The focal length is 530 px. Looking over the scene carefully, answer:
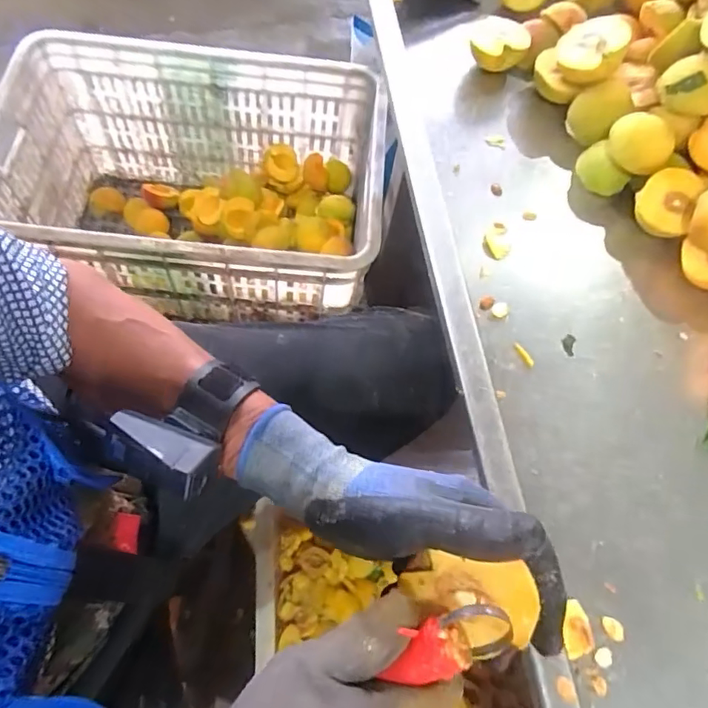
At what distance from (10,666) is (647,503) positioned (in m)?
0.422

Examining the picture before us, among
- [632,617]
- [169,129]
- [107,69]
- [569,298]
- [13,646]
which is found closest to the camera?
[13,646]

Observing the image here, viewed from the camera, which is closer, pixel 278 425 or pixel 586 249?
pixel 278 425

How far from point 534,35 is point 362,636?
2.070 feet

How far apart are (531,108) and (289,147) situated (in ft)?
1.441

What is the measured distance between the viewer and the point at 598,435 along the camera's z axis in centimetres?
43.7

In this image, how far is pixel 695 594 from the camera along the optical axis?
0.389m

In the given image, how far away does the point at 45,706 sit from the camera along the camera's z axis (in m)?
0.204

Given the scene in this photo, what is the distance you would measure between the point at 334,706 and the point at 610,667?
23.3cm

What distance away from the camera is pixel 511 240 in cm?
51.4

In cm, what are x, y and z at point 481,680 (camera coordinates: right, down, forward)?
(13.3, 34.3, 55.0)

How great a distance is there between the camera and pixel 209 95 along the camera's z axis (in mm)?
824

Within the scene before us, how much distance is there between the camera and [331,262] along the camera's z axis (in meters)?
0.636

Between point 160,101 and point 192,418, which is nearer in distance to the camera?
point 192,418

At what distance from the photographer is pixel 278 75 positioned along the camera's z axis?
795 mm

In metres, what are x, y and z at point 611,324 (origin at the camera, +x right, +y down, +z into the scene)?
(0.223, -0.025, 0.481)

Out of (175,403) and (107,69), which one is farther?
(107,69)

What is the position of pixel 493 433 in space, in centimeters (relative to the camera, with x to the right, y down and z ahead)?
(9.6, 5.6, 37.5)

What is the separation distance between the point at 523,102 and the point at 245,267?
0.362m

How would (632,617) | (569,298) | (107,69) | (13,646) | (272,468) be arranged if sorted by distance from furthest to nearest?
(107,69)
(569,298)
(632,617)
(272,468)
(13,646)

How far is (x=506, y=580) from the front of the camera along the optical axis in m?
0.248

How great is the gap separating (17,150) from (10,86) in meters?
0.081

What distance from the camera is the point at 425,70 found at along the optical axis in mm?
604
